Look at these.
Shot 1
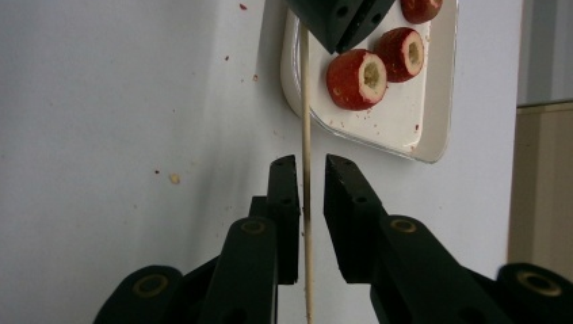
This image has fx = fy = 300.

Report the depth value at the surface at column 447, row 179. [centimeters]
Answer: 25.8 cm
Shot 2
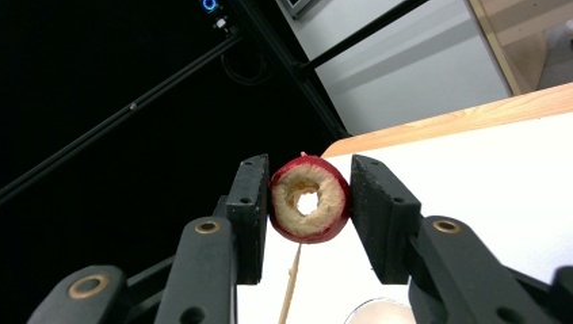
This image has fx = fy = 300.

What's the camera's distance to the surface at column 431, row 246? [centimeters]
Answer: 6.2 cm
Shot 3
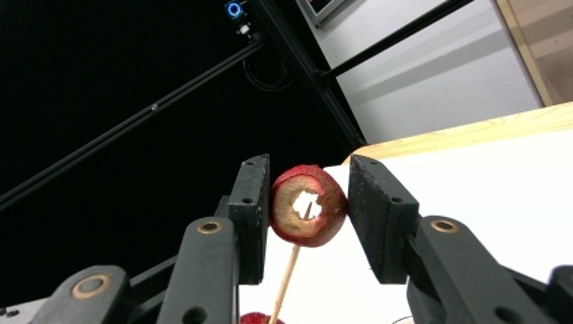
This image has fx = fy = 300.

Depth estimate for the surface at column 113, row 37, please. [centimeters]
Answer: 113.5 cm
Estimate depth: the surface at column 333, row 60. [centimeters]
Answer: 165.4 cm
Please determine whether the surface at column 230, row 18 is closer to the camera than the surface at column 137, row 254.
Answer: no
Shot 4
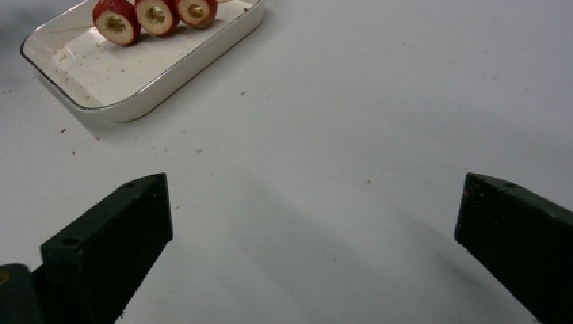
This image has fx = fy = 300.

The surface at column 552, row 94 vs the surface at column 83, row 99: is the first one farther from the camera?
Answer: no
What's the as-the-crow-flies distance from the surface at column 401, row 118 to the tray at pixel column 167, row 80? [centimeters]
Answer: 13.1 cm
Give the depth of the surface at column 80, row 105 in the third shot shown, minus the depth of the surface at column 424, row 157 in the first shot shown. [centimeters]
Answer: 86.8 cm
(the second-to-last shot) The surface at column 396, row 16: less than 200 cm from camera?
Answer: yes
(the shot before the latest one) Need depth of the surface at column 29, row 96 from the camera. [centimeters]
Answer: 99.4 cm
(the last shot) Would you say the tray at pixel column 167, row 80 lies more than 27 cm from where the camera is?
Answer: no
